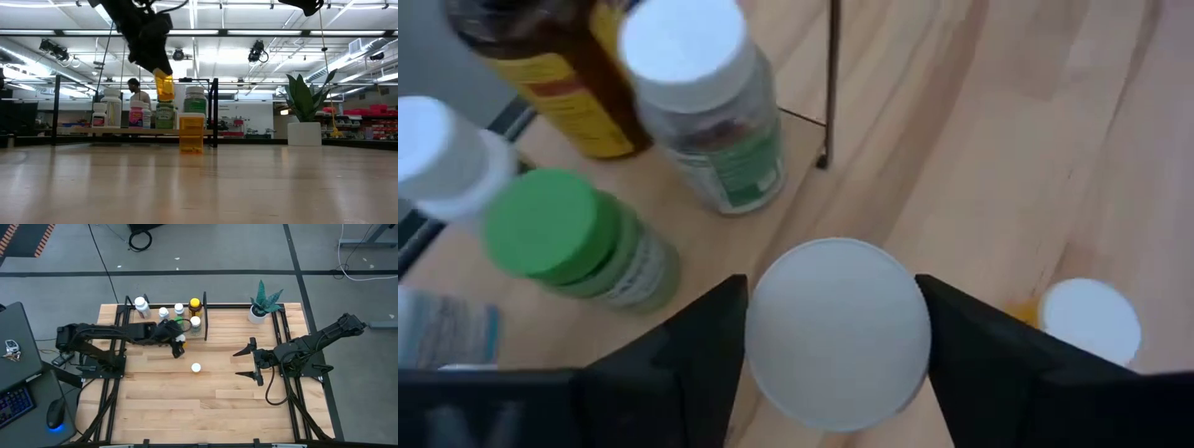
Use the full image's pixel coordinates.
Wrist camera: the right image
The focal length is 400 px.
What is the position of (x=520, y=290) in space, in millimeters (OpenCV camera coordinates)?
(-168, 38, 240)

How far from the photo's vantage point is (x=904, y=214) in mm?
293

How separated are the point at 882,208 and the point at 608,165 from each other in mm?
192

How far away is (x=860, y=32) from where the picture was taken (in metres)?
0.357

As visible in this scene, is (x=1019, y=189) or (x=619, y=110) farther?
(x=1019, y=189)

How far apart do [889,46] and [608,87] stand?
0.240 metres

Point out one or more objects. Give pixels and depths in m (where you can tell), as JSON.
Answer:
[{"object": "white-capped clear bottle", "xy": [707, 100]}, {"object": "white round cap", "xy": [836, 335], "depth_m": 0.096}, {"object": "green-capped bottle", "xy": [570, 237], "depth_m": 0.146}]

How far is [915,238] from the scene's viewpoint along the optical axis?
0.939 ft

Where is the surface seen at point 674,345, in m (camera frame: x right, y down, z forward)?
(-0.020, 0.019, 0.066)

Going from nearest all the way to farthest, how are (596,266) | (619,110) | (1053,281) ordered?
(596,266) → (619,110) → (1053,281)

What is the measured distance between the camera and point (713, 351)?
0.073 metres

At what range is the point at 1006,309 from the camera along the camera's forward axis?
0.874 feet

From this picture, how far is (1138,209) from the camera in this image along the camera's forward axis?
11.27 inches

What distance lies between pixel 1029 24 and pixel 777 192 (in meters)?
0.289

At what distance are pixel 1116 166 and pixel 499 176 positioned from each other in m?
0.398

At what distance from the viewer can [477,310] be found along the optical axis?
22.3cm

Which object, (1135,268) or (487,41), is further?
(1135,268)

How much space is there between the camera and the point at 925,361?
0.304ft
